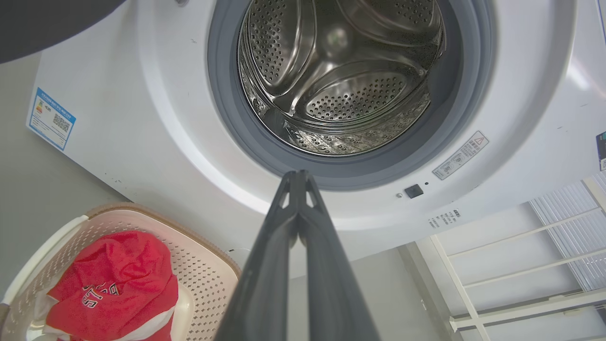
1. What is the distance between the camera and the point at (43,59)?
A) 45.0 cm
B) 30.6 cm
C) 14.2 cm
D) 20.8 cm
B)
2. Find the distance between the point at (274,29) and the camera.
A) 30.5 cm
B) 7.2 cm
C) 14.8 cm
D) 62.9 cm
D)
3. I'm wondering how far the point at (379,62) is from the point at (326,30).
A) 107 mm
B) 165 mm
B)
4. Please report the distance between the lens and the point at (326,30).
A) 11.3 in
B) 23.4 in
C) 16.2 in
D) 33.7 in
B)
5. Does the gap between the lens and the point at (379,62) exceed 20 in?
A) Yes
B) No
A)
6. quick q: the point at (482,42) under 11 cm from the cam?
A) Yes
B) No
B)
